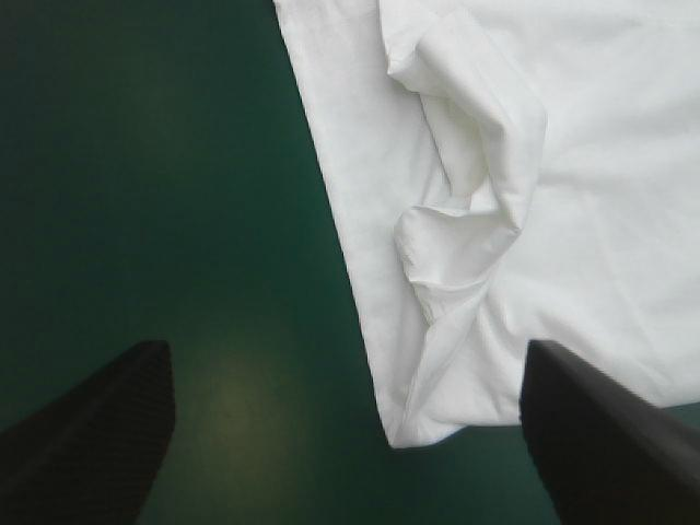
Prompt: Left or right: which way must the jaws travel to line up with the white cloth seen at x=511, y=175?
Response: right

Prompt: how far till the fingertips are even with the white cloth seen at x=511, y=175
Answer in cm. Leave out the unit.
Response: 18.0

